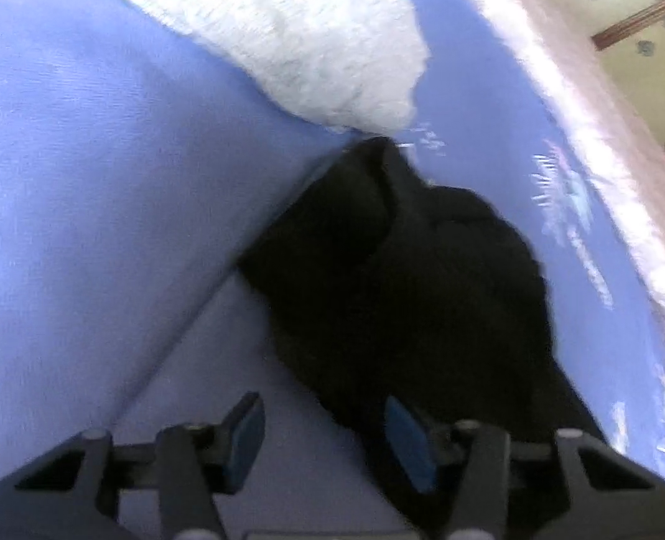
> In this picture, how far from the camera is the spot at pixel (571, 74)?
29.8 inches
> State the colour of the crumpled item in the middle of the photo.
Black
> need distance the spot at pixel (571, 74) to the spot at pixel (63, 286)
36.0 inches
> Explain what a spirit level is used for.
A spirit level is used to check whether a surface is perfectly horizontal or vertical.
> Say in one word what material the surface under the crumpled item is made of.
Fabric
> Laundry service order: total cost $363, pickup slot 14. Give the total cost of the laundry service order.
$363
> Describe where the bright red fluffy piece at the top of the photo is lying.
The fluffy piece at the top is white, not red, and it lies just above the crumpled item.
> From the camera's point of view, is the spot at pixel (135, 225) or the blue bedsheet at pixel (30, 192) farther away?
the spot at pixel (135, 225)
